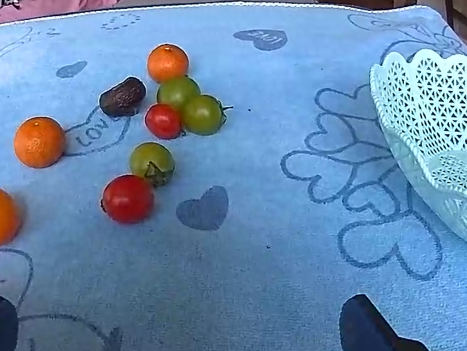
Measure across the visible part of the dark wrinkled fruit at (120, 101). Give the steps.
Actual span ≈ 4.0 cm
Edge pixels: (103, 112), (145, 87)
Apparent span = √((145 - 103)² + (112 - 87)²) = 49 px
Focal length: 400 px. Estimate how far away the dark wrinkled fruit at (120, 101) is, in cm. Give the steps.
Depth = focal length · actual span / apparent span = 400 · 4.0 / 49 = 32.7 cm
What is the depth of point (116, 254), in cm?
22.2
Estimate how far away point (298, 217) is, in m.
0.227
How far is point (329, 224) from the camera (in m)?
0.219
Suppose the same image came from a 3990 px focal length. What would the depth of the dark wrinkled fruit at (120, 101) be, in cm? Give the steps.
Depth = focal length · actual span / apparent span = 3990 · 4.0 / 49 = 325.7 cm
